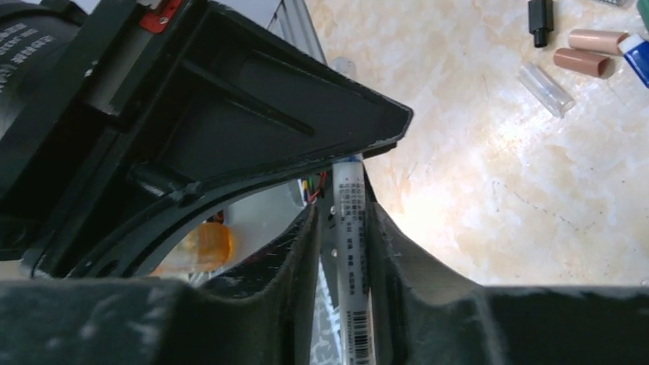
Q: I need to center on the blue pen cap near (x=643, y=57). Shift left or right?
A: Right.
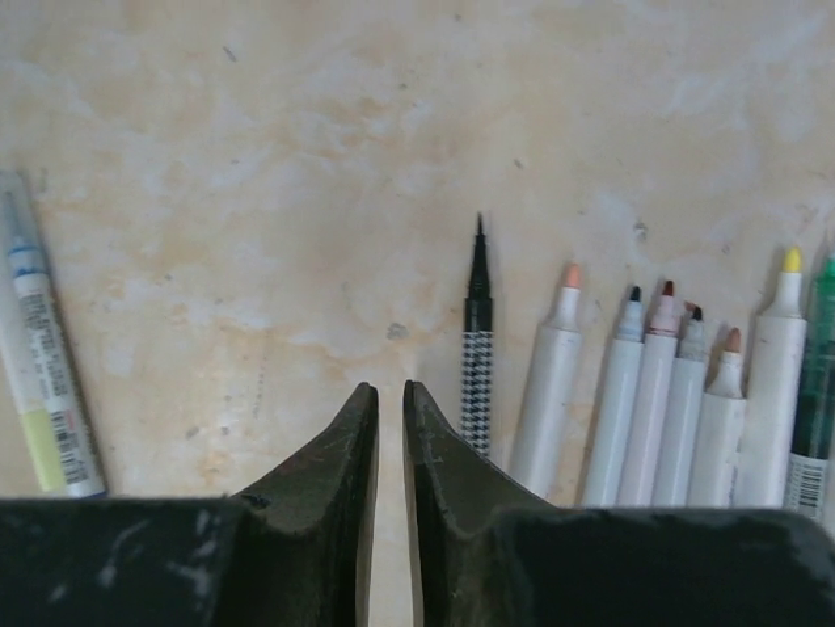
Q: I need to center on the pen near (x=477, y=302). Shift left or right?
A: Right.
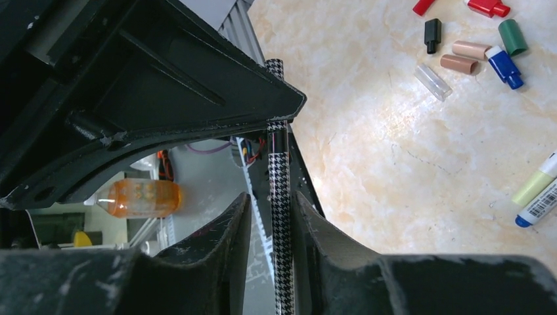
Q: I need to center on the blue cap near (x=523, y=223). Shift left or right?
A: Right.
